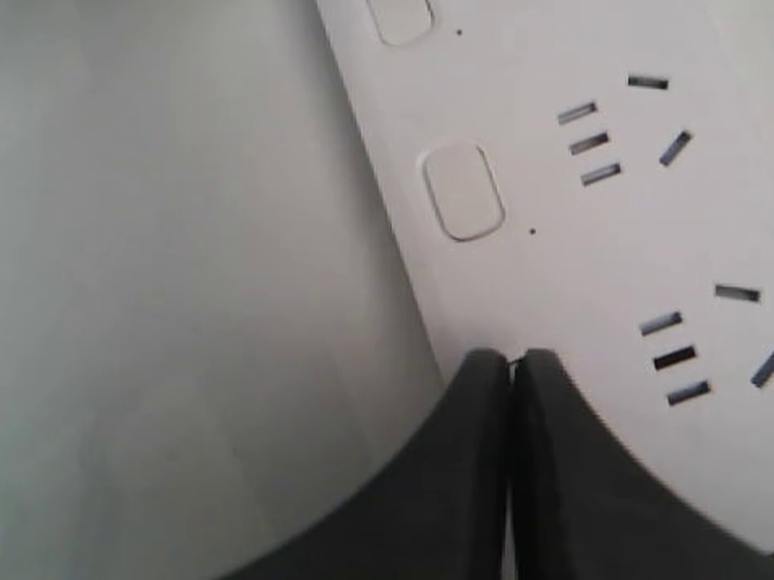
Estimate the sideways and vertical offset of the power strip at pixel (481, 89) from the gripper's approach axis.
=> Move the gripper 0.005 metres left and 0.042 metres up.
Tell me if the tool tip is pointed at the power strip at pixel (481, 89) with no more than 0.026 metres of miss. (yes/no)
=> No.
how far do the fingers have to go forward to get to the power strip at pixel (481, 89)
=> Close to 0.064 metres.
